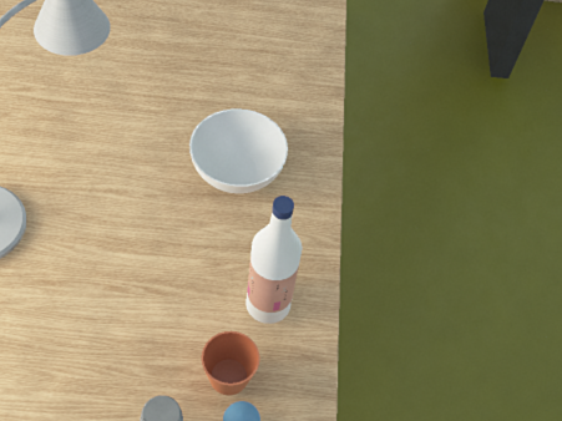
For this image, determine the depth of the bowl seen at column 238, row 150. In centimeters, please.
The depth is 157 cm.
How far is the cup seen at column 229, row 361 from where the picture was taken? In centimeters, please.
Roughly 133 cm.
I need to know which of the bottle seen at column 274, row 265 and the spot at column 359, row 173 is farther from the camera.
My answer is the spot at column 359, row 173.
From the camera, how far is the ball seen at column 241, row 420? In centimeters, please.
That's 123 cm.
distance from the ball seen at column 241, row 420 to the bowl seen at column 238, row 150? In centimeters, please.
55 cm
Is the spot at column 200, row 340 nearer the camera than the spot at column 352, row 89 is? (yes/no)
Yes
